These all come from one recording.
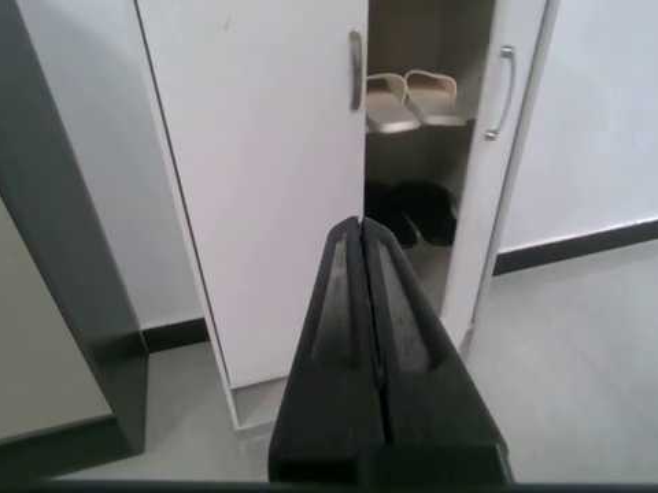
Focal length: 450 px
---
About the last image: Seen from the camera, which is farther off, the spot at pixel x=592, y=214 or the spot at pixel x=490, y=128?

The spot at pixel x=592, y=214 is farther.

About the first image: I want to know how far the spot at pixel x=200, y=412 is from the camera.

83.9 centimetres.

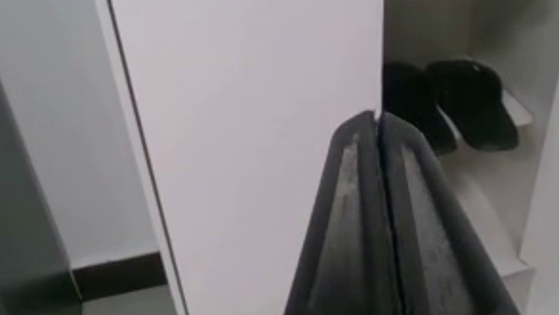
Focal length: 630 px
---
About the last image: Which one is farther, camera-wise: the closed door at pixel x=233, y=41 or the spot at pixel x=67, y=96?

The spot at pixel x=67, y=96 lies farther out.

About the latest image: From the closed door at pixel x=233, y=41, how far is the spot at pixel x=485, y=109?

I get 33.7 centimetres.

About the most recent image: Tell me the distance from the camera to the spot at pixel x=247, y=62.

It's roughly 54.3 centimetres from the lens.

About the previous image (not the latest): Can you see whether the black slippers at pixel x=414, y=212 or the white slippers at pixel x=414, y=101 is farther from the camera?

The black slippers are more distant.

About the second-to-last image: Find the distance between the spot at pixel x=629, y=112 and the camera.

Approximately 99.7 centimetres.

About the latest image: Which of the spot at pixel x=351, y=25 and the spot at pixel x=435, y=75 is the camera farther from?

The spot at pixel x=435, y=75 is farther.

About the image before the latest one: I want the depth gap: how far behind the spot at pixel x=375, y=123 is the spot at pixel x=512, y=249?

Estimated 53.5 centimetres.

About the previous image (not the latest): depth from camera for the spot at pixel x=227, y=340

Approximately 66.2 centimetres.

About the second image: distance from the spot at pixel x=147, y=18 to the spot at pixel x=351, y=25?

Best guess: 17.0 centimetres.

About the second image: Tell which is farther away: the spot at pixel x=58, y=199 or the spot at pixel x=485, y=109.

My answer is the spot at pixel x=58, y=199.

